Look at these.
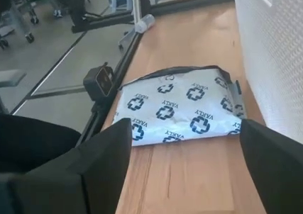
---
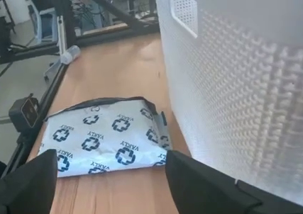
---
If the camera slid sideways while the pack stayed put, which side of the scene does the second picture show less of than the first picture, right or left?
left
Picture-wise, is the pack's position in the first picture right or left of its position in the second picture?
right
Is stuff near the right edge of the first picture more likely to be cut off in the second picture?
no
